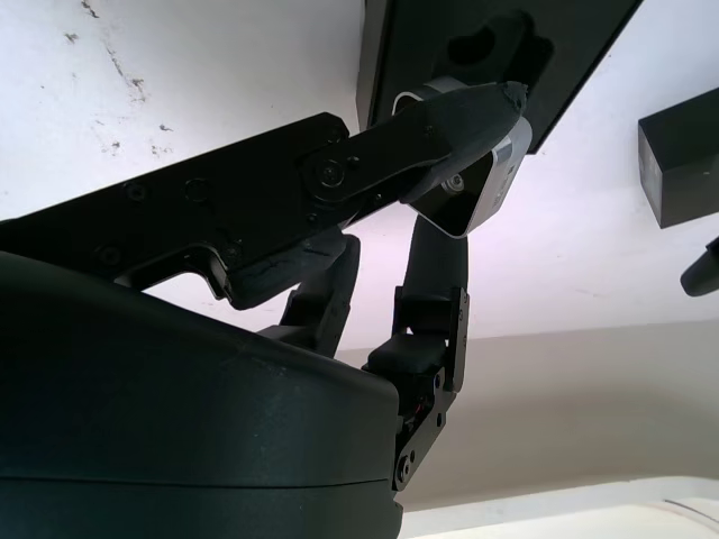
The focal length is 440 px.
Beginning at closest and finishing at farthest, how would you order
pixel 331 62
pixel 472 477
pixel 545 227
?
1. pixel 331 62
2. pixel 545 227
3. pixel 472 477

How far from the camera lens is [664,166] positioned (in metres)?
0.25

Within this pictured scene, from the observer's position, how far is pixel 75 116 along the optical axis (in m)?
0.21

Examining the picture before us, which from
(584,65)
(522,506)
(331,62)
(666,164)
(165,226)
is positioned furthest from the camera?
(522,506)

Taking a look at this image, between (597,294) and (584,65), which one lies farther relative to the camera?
(597,294)

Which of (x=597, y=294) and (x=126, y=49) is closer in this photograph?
(x=126, y=49)

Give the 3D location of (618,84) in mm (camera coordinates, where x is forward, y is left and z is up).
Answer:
(233, -133, 99)

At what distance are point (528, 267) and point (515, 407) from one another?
677 mm

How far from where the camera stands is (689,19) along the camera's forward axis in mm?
200

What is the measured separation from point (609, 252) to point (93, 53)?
45.6 cm

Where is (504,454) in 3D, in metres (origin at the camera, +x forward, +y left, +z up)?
(0.993, -0.309, -0.416)

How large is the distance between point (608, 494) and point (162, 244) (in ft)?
2.98

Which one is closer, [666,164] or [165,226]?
[165,226]

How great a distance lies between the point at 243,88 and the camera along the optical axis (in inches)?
8.17

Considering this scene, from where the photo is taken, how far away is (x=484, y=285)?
506 mm

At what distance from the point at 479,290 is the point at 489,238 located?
139mm

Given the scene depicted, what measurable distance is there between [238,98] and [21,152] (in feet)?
0.40

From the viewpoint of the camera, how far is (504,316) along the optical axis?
25.12 inches

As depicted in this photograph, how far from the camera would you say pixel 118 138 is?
0.751 ft

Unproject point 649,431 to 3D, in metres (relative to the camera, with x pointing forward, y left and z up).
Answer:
(0.988, -0.636, -0.365)

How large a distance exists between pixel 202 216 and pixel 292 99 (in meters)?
0.16

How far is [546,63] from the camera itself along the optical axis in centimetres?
16.3

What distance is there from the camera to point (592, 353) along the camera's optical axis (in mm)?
1031
